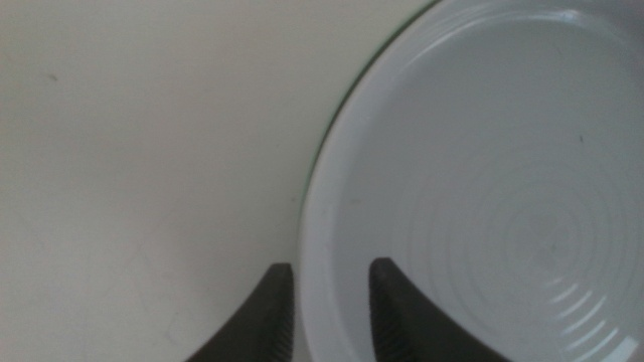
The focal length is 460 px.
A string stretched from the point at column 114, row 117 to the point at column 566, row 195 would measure 159 mm.
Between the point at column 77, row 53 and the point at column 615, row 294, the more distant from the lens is the point at column 615, row 294.
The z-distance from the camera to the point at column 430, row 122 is 156 mm.
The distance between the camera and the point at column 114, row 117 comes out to 143 mm.
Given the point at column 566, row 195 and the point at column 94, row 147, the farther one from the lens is the point at column 566, row 195.
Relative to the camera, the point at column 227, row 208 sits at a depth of 149 mm.
